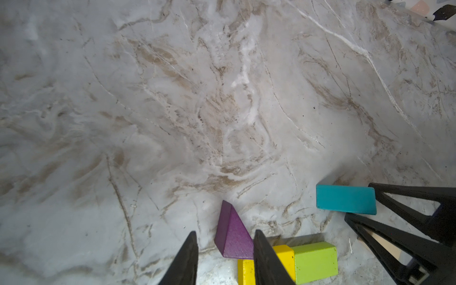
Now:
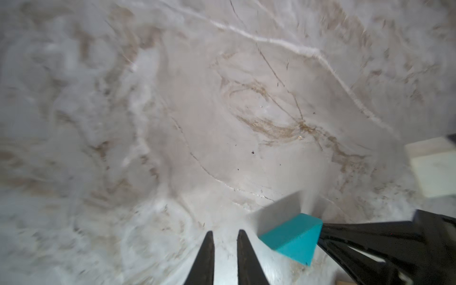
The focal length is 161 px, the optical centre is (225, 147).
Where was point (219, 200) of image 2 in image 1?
[288, 132]
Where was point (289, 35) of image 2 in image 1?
[348, 34]
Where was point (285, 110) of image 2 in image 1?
[339, 86]
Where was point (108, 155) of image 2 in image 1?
[224, 76]
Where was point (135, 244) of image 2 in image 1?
[232, 141]
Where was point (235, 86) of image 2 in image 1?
[308, 58]
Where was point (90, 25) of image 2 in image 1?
out of view
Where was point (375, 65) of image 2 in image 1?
[408, 75]
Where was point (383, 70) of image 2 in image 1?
[413, 81]
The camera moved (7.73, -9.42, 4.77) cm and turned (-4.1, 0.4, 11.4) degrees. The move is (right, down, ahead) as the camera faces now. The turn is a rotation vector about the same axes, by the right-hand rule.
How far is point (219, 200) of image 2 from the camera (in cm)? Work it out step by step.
Same point in image 1: (288, 132)
Lens distortion: small
Without the rotation = (288, 132) rotated by (4.1, -0.4, -11.4) degrees = (282, 108)
Shift in y = 108 − 200 = -92 px
Pixels from centre = 108 − 147 = -39 px
Depth = (focal length × move down − pixels from centre × move ahead) ÷ shift = (161 × (-9.42) − (-39) × 4.77) ÷ (-92) = (-1516.62 − (-186.03)) ÷ (-92) = -1330.59 ÷ (-92) = 14.5 cm
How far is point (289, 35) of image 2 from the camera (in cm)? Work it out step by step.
Same point in image 1: (348, 34)
Lens distortion: small, but non-square pixels can throw off triangulation
Estimated depth ≈ 19.9 cm
